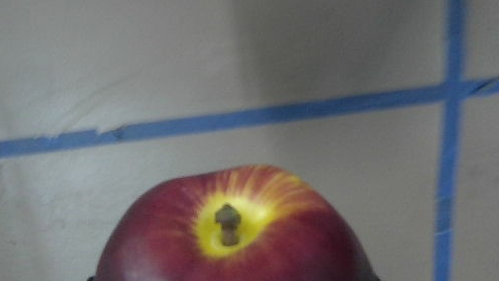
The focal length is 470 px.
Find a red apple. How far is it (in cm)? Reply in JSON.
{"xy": [233, 265], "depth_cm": 12.8}
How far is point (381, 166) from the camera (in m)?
0.260
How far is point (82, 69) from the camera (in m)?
0.247
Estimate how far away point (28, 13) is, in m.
0.239
